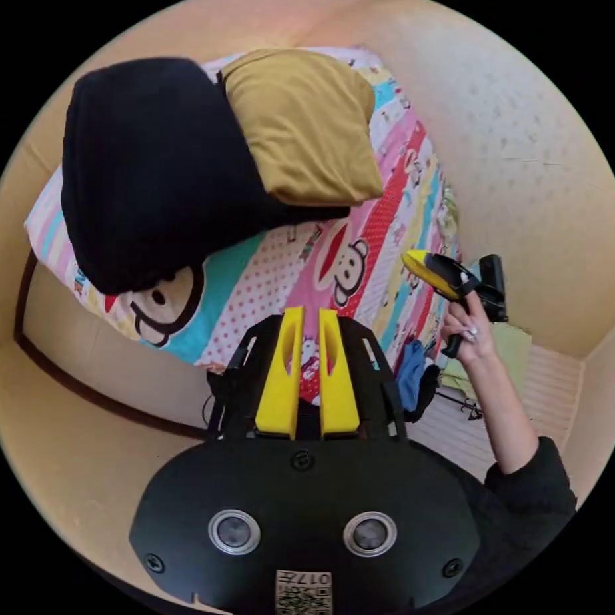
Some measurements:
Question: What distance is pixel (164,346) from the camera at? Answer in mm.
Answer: About 282 mm

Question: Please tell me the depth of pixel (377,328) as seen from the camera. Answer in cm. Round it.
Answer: About 67 cm

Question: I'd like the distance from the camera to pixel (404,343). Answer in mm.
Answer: About 877 mm

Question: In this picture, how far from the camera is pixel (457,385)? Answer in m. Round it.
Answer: About 2.00 m

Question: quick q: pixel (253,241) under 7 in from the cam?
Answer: No

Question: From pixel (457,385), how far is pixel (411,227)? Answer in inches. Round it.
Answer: About 100 in

